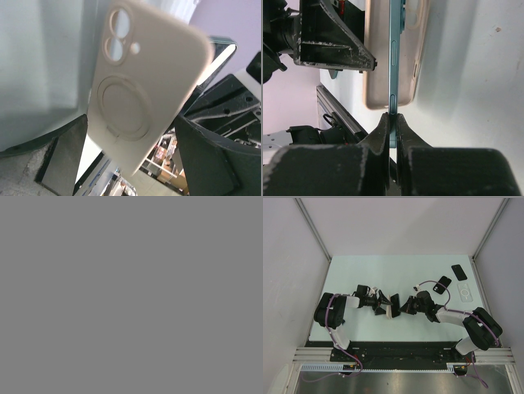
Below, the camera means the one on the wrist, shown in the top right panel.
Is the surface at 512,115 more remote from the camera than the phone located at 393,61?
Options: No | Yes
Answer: Yes
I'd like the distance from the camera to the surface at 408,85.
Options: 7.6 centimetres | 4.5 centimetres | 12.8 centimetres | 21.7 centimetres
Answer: 21.7 centimetres
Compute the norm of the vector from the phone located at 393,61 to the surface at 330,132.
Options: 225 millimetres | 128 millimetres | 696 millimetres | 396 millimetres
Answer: 396 millimetres
